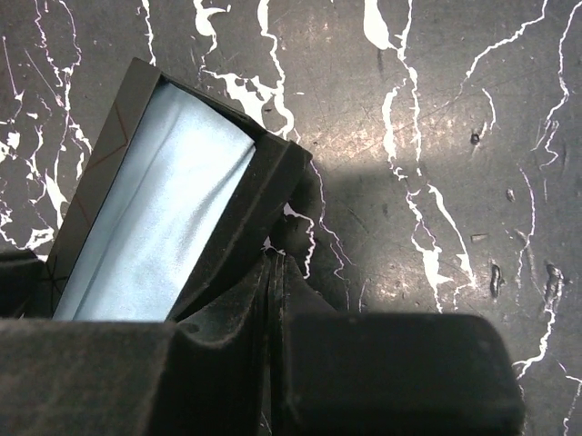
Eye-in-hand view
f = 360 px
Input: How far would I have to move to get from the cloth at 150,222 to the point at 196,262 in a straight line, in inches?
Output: 1.0
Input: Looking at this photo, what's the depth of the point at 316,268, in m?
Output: 0.152
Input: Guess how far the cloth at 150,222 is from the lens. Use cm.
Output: 15.0
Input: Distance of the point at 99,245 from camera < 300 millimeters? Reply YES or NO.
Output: YES
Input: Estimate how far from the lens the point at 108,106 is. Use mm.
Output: 157
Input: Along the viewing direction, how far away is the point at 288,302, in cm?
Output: 9.1
